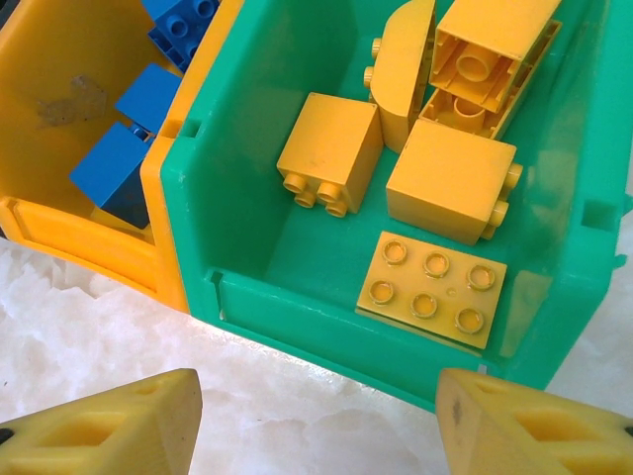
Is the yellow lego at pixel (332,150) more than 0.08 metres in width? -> No
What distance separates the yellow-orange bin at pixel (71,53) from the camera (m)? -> 0.194 metres
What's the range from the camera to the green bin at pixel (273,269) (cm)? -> 18.3 centimetres
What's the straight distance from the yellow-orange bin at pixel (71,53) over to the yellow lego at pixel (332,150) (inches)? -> 5.8 inches
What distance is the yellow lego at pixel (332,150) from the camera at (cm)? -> 15.9 centimetres
